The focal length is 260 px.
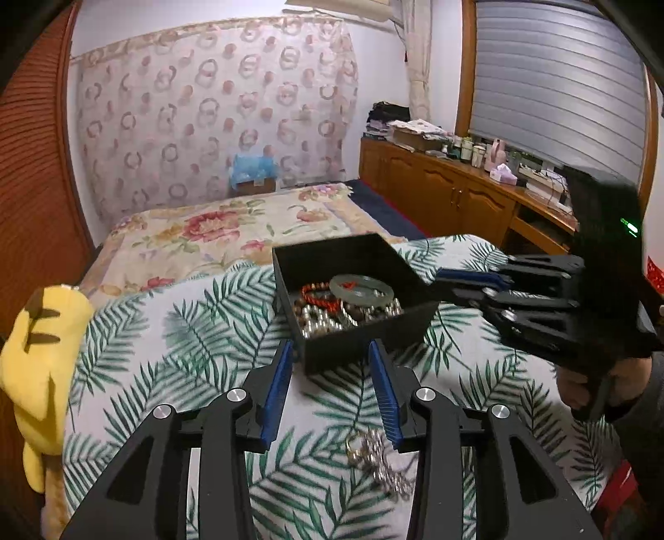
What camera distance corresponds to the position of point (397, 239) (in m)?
0.974

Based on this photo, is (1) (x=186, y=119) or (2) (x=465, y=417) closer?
(2) (x=465, y=417)

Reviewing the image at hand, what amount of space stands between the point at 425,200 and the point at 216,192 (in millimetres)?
1582

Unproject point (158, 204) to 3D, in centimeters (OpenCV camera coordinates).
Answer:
(-136.7, -61.2, 160.9)

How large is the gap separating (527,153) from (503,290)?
5.823ft

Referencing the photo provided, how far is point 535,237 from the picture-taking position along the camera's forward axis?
94.9 centimetres

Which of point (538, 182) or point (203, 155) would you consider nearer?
point (538, 182)

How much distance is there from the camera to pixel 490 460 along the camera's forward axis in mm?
49

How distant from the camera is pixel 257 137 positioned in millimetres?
1706

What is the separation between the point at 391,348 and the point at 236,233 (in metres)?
0.904

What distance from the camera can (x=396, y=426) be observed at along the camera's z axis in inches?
2.70

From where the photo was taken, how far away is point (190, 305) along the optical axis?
0.267m

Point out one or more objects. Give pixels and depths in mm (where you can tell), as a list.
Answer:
- loose silver chain [380, 459]
- cluttered wooden cabinet [448, 187]: 1386 mm
- open black box [347, 258]: 301 mm
- floral quilt [233, 233]: 981 mm
- pale green bangle [362, 288]
- yellow plush toy [40, 357]

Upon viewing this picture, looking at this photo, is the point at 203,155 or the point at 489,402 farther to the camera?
the point at 203,155

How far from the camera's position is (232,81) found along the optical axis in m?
1.335

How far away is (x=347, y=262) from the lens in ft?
0.996

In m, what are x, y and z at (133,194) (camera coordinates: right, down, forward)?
(-1.537, -0.687, 1.454)

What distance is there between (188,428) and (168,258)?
0.949m
